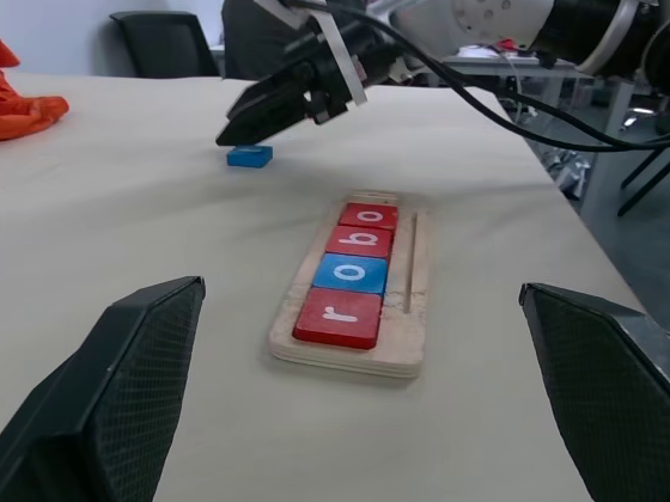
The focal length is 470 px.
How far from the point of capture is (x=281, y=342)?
0.170 meters

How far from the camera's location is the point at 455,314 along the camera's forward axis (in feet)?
0.653

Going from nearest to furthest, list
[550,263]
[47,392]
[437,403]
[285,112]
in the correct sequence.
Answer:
[47,392] → [437,403] → [550,263] → [285,112]

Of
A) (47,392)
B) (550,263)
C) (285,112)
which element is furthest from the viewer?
(285,112)

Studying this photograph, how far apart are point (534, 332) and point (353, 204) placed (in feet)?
0.621

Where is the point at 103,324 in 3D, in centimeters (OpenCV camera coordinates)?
(-3.5, 1.1, 7.0)

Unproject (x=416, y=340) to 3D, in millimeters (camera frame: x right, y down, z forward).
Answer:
(30, 34, 174)

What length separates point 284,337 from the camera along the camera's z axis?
0.173m

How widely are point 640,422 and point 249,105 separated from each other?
313 mm

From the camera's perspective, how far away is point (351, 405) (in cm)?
15.3

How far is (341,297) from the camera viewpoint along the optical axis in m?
0.194

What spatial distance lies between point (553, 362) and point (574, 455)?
0.017 meters

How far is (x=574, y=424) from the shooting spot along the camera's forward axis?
0.080m

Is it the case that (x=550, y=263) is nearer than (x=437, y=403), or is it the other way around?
(x=437, y=403)

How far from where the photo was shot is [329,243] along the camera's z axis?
0.777 ft

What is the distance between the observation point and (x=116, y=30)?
38.50 inches

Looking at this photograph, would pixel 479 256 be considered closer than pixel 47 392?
No

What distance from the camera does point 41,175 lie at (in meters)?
0.342

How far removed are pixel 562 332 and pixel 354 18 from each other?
28.0cm

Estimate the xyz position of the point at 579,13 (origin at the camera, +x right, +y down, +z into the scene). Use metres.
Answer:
(0.149, -0.145, 0.289)

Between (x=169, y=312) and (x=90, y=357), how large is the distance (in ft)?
0.059

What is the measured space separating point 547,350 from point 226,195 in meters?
0.245
